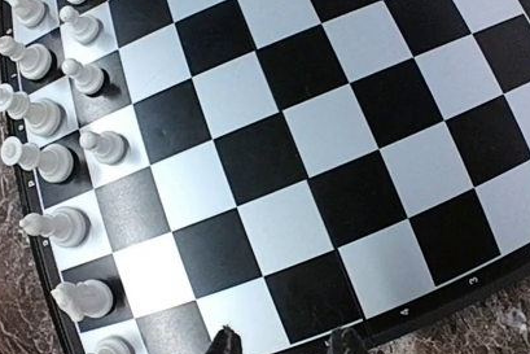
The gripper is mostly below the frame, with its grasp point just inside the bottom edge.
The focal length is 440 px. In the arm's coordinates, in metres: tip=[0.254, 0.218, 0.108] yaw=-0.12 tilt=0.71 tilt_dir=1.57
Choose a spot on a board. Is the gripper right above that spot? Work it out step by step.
Board: at (334, 70)
Spot straight below the gripper: (306, 300)
Gap right in the image ≈ 0.013 m
Gap up in the image ≈ 0.098 m
Image right, in the arm's axes = (cos(yaw), sin(yaw)) = (cos(-0.12), sin(-0.12)) = (0.993, -0.120)
Image up, in the arm's axes = (-sin(yaw), cos(yaw)) = (0.120, 0.993)
Move = gap right * image right + gap up * image up = 0.013 * (0.993, -0.120) + 0.098 * (0.120, 0.993) = (0.025, 0.096) m
New position = tip + move = (0.254, 0.218) + (0.025, 0.096) = (0.279, 0.314) m
Length of the move = sqrt(0.025^2 + 0.096^2) = 0.099 m
Lined up (within 0.02 m)? 0.099 >= 0.02, so no
